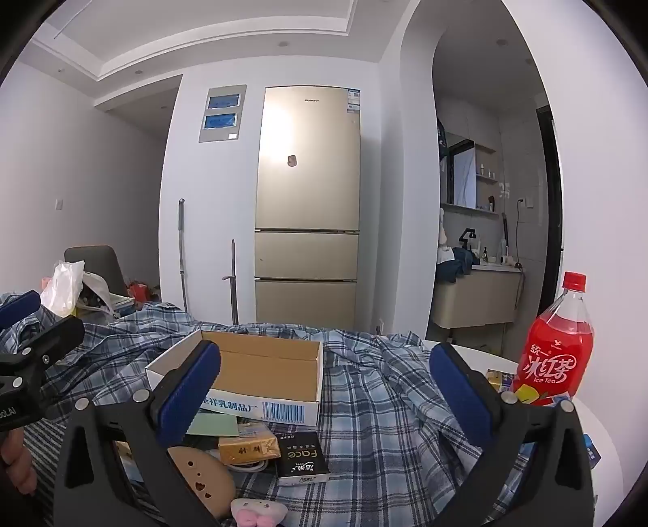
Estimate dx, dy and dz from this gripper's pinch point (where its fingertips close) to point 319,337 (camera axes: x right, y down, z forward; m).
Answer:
(-0.009, 0.098, 0.364)

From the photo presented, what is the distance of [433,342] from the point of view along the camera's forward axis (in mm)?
519

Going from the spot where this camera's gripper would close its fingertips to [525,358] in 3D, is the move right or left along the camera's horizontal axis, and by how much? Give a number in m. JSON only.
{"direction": "right", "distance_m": 0.220}

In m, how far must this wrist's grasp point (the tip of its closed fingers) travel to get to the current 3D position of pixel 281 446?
0.169

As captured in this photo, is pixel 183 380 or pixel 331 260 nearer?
pixel 183 380

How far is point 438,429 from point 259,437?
187 millimetres

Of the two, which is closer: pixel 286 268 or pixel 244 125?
pixel 286 268

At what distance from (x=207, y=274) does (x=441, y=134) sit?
1.904 metres

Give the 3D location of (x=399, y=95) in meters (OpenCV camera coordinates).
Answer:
(0.472, -1.087, 1.215)

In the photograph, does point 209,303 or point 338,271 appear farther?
point 209,303

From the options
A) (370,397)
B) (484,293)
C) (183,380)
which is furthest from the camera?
(484,293)

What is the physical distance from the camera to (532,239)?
144.5 cm

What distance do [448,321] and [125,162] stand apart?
384.9 centimetres

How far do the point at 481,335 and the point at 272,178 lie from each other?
85.23 inches

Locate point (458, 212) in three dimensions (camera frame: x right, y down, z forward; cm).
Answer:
(108.0, -46.6, 173.9)

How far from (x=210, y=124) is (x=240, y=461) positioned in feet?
6.723

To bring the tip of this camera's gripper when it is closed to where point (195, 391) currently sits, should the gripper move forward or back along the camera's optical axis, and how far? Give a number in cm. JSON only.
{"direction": "back", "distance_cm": 4.9}

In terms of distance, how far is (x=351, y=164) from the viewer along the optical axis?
3.850 ft

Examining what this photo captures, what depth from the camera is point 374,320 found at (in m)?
1.776

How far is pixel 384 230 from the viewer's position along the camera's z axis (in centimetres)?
162.0

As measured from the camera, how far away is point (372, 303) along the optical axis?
183.1 centimetres

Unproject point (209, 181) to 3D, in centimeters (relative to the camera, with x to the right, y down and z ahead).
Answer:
(-83.8, -65.6, 161.4)

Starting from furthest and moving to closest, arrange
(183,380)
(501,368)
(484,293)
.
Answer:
(484,293) > (501,368) > (183,380)

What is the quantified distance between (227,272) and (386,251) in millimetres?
1128

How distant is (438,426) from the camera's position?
0.212 meters

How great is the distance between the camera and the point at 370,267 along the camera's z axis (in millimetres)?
1800

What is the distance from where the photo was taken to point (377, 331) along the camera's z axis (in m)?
1.676
